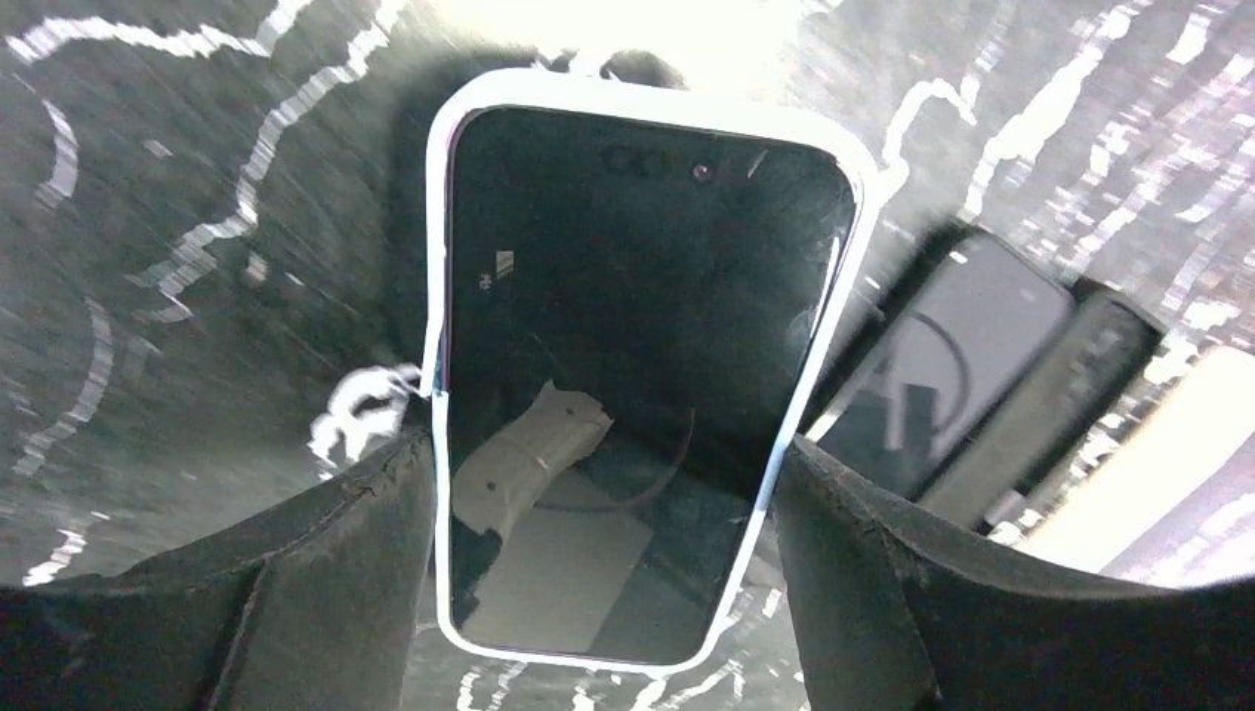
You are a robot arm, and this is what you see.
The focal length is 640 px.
To pick up the phone at (651, 215), how wide is it across, in cm? around 8 centimeters
What distance separates the phone at (651, 215) from the camera, in cm? around 11 centimeters
